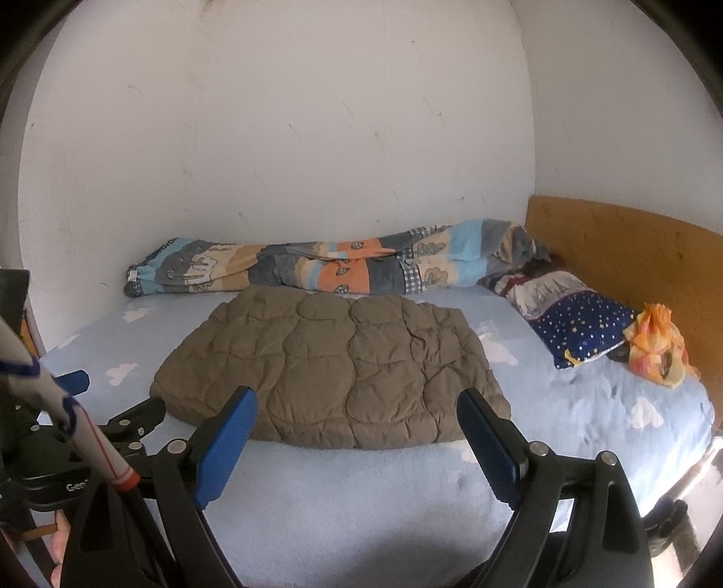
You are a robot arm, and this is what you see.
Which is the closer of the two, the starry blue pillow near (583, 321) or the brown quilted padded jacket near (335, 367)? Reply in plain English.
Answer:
Comparing how far the starry blue pillow near (583, 321) and the brown quilted padded jacket near (335, 367) are from the camera, the nearer is the brown quilted padded jacket.
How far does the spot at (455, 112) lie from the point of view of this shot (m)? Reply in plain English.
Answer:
The z-distance from the camera to the spot at (455, 112) is 1.071 m.
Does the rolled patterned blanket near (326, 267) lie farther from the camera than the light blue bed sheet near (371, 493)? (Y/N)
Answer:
Y.
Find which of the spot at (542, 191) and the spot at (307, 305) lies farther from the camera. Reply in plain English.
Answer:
Of the spot at (542, 191) and the spot at (307, 305), the one with the larger depth is the spot at (542, 191).
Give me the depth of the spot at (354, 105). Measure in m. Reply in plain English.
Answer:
The spot at (354, 105) has a depth from the camera of 1.082 m.
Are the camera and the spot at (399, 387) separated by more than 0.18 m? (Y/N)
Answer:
Y.
